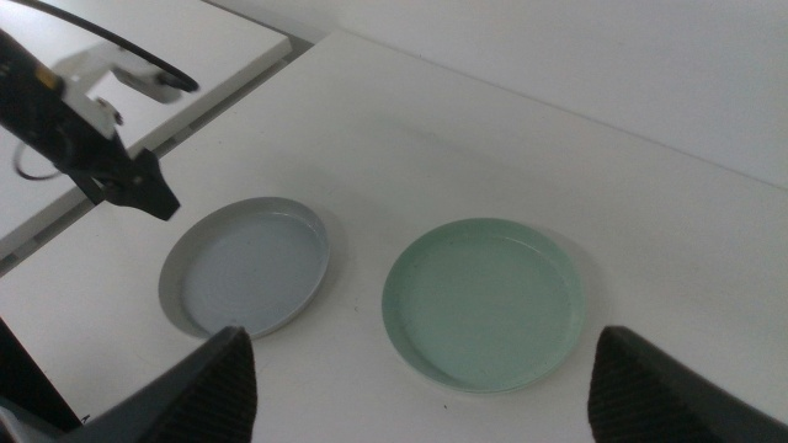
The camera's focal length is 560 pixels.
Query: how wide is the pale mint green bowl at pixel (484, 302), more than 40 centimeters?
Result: nope
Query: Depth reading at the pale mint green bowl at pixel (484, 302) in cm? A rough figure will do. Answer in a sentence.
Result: The pale mint green bowl at pixel (484, 302) appears at a camera distance of 53 centimeters.
